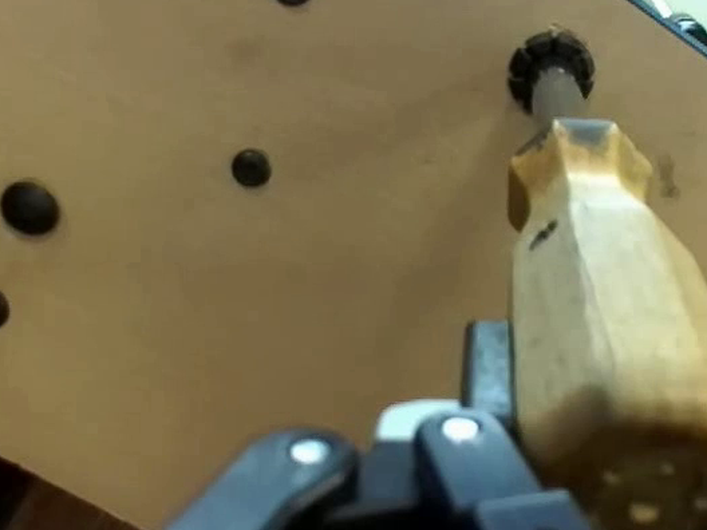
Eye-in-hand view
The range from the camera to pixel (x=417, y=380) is 38.4 centimeters.
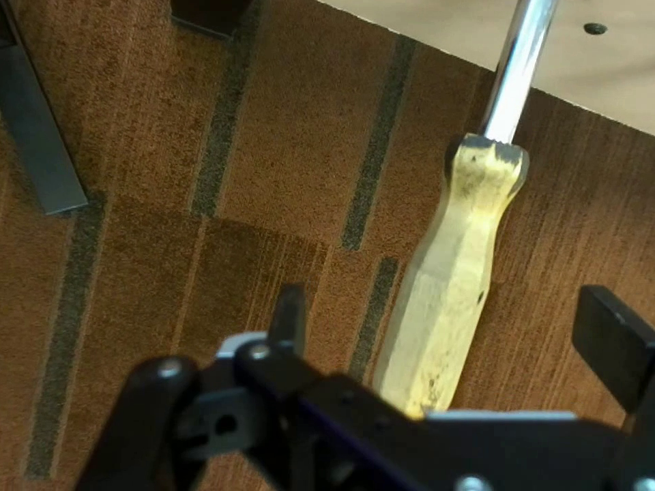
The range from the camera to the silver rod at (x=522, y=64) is 20.6 centimeters.
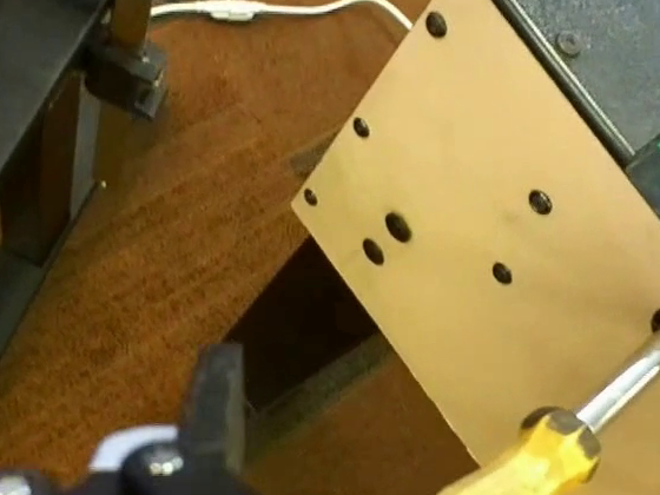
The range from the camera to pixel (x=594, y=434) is 36.2 centimeters.
